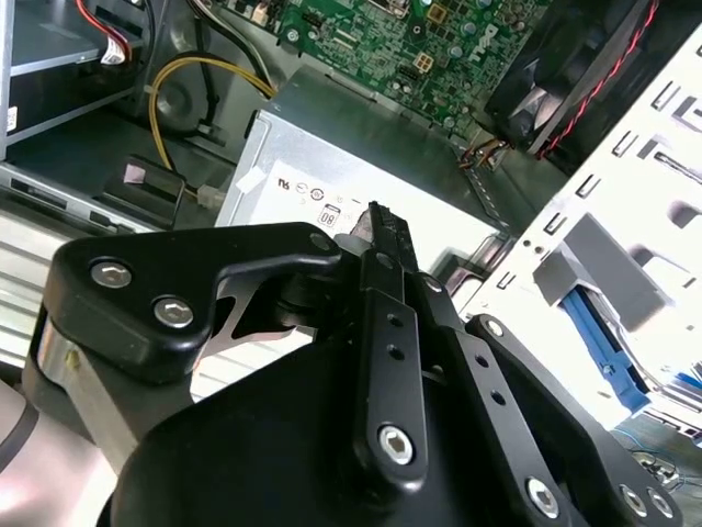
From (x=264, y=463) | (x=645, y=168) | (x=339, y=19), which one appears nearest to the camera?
(x=264, y=463)

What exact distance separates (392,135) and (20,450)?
0.422 meters

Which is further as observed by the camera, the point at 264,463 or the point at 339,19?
the point at 339,19

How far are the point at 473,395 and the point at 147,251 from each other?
70 millimetres

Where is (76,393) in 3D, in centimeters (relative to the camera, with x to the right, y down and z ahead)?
(-5.0, 2.4, 7.9)

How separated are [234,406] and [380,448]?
24mm

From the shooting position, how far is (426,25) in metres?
0.298

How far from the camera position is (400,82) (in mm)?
319

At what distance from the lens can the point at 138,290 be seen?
0.077 m

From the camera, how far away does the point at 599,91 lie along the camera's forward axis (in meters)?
0.182

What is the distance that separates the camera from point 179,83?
13.14 inches

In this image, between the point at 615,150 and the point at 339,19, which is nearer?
the point at 615,150

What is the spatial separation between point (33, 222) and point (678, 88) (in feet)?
0.973

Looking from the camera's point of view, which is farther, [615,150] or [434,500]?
[615,150]

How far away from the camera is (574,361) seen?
48.0 cm

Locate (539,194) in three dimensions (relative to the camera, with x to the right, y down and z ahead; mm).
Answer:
(104, -36, 237)

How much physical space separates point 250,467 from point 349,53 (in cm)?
30.8

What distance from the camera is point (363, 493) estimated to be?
0.204 ft

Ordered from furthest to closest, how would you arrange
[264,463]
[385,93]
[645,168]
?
[645,168], [385,93], [264,463]

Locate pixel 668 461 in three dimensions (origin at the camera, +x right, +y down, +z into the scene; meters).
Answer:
(1.349, 0.853, 1.819)

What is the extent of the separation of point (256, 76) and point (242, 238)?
257mm

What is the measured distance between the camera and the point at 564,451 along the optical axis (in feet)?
0.300

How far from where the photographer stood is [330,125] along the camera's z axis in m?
0.229
